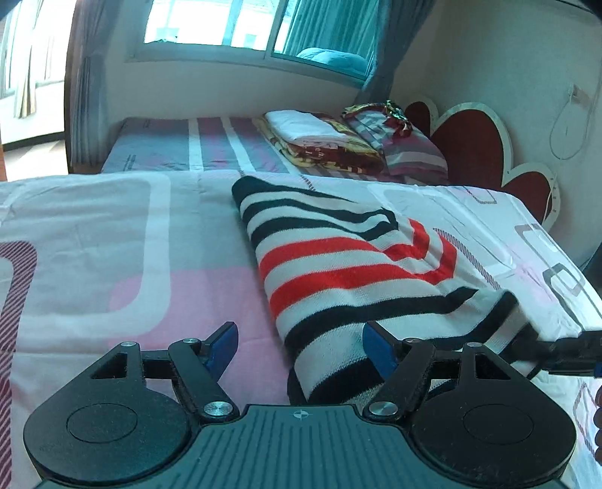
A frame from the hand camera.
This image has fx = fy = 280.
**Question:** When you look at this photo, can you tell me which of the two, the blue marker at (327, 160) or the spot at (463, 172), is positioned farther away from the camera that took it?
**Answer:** Not found

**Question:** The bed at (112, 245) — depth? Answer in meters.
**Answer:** About 0.23 m

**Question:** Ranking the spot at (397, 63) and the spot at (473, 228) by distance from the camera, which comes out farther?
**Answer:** The spot at (397, 63)

